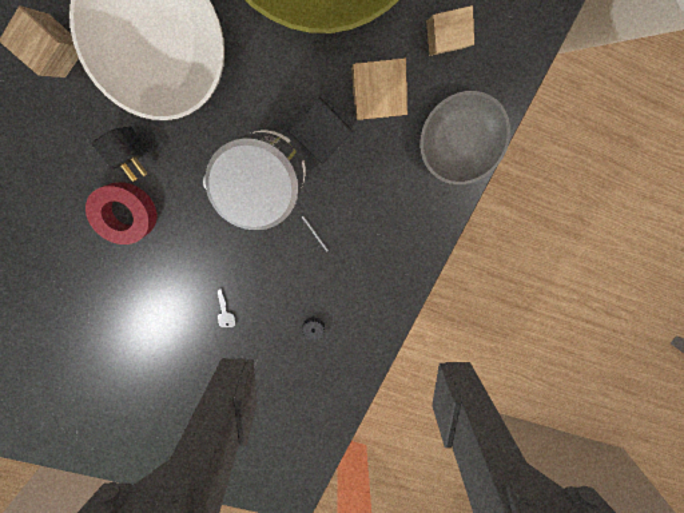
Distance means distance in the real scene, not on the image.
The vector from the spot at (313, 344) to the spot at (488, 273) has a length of 957 millimeters.
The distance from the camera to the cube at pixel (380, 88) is 304 millimeters.
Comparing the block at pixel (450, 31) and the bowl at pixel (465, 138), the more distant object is the bowl.
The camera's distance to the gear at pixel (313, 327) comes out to 439 millimeters.
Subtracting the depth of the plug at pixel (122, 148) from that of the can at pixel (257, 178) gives -73 millimeters.
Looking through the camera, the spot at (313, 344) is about 461 millimeters away.
